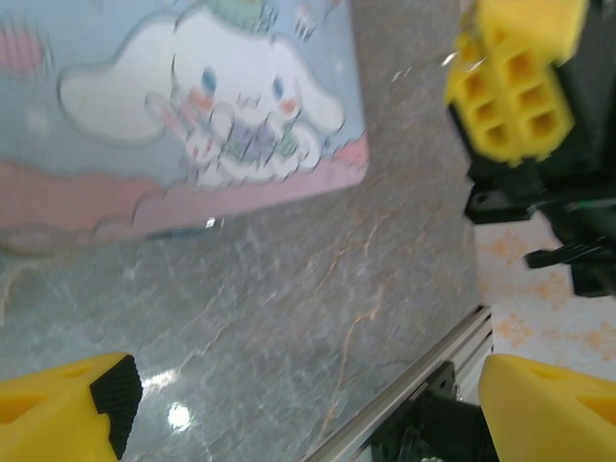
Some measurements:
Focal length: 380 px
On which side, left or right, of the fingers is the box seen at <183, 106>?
left

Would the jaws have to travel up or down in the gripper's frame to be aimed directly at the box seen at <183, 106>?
up

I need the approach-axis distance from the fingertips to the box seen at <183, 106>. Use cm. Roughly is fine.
6 centimeters

